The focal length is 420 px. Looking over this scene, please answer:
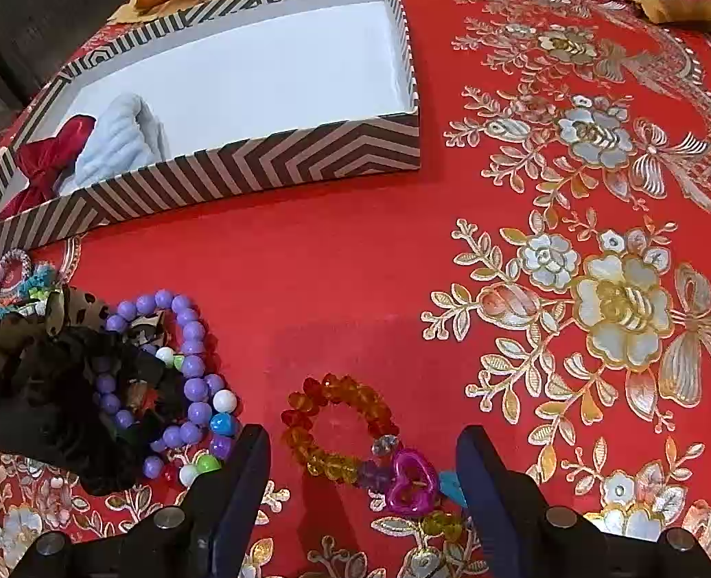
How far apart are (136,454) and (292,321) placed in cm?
8.4

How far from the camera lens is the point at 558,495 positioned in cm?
12.3

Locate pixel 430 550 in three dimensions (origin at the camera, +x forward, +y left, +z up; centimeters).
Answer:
(12.3, -2.6, -8.8)

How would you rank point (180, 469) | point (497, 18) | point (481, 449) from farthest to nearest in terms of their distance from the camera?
point (497, 18)
point (180, 469)
point (481, 449)

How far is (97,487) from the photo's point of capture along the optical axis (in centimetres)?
12.4

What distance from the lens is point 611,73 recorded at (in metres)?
0.229

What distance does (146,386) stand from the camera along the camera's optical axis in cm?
16.1

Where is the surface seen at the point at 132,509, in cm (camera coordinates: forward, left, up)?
(14.4, 9.6, -9.1)

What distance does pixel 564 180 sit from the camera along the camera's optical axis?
18.8 cm

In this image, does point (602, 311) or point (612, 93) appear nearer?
point (602, 311)

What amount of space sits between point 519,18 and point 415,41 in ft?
0.322

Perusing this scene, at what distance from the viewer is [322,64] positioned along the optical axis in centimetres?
26.2

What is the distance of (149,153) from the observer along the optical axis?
0.212 meters

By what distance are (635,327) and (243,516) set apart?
16.0 centimetres

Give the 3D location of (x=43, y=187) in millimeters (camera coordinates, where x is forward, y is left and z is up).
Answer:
(241, 225, 80)

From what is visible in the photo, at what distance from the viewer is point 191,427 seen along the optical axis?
147 mm

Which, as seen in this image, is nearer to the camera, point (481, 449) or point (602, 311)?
point (481, 449)

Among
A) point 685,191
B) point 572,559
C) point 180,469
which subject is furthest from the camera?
point 685,191

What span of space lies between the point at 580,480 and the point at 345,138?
0.168 metres

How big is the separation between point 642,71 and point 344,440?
12.50 inches

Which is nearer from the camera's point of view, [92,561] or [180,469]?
[92,561]

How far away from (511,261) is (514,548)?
12.7 cm

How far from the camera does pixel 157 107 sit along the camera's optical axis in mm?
277
